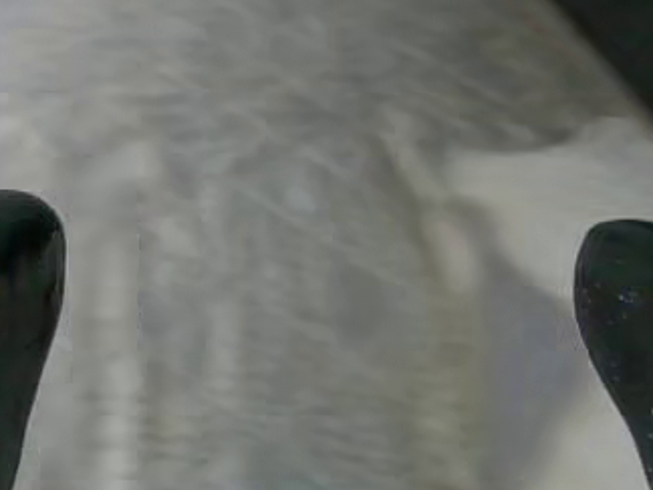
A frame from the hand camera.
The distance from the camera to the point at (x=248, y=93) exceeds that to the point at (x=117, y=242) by 212 mm.
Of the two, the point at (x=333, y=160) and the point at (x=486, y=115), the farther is the point at (x=486, y=115).
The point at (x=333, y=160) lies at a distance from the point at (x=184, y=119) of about 148 mm.
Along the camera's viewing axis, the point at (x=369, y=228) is 712 mm out.
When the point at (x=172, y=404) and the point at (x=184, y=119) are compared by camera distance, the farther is the point at (x=184, y=119).
